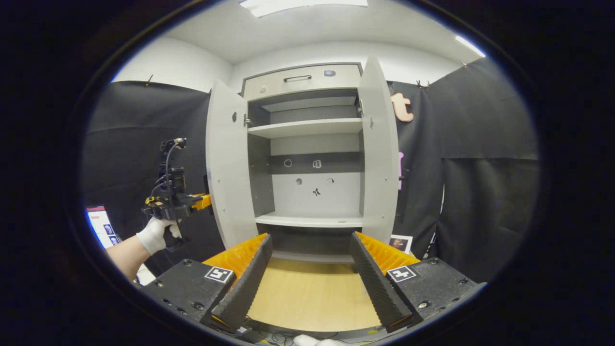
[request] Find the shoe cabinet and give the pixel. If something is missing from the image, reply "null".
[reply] (307, 144)
